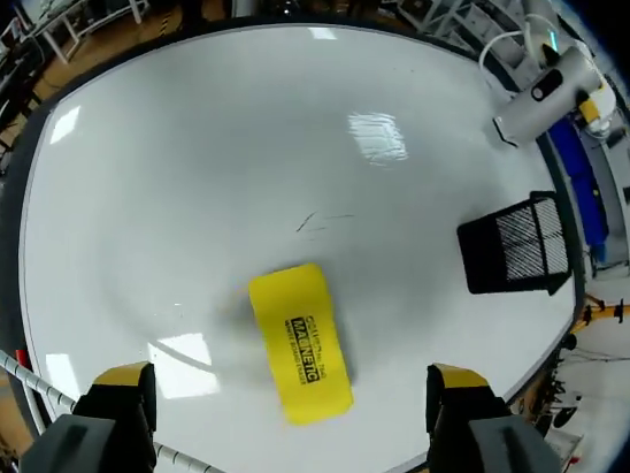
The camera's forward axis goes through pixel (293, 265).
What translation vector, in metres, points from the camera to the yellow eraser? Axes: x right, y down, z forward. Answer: (0.000, 0.024, 0.151)
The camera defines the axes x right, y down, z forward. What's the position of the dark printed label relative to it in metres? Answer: (0.007, 0.040, 0.149)
